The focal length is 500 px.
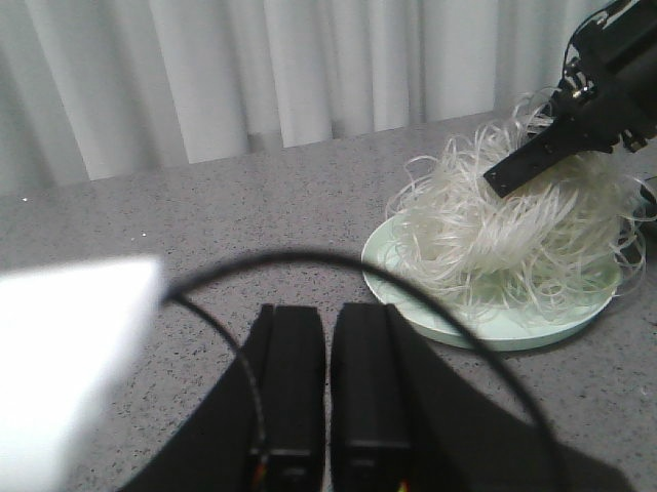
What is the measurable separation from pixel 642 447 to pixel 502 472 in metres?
0.26

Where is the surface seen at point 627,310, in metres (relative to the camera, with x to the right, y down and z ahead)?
(0.204, 0.059, 0.347)

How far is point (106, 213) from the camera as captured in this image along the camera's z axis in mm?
582

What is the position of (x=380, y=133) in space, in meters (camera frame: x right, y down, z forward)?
(0.070, -0.124, 0.696)

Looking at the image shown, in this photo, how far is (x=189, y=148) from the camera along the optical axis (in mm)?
675

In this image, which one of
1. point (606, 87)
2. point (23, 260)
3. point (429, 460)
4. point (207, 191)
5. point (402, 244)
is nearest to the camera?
point (429, 460)

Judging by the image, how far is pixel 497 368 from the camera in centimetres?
31.3

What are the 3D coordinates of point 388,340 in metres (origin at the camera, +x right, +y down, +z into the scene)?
(0.012, 0.024, 0.103)

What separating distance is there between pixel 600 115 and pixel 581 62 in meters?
0.03

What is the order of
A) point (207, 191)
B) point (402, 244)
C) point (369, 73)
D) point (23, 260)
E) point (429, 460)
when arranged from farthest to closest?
point (369, 73), point (207, 191), point (23, 260), point (402, 244), point (429, 460)

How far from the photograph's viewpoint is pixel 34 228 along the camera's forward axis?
0.57 m

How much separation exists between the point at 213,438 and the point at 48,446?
12.01 inches

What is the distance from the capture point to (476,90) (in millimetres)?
704

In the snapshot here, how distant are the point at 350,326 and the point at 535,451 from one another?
4.8 cm

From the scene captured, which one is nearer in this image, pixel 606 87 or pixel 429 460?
pixel 429 460

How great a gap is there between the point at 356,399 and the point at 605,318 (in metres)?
0.32

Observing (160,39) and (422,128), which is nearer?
(160,39)

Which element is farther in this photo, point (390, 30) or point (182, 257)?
point (390, 30)

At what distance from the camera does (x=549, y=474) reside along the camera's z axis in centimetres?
6.2

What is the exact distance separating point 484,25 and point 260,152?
338 mm

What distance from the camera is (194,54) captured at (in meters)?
0.62

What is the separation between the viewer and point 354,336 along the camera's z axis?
0.341ft

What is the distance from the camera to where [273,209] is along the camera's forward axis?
53.9 cm
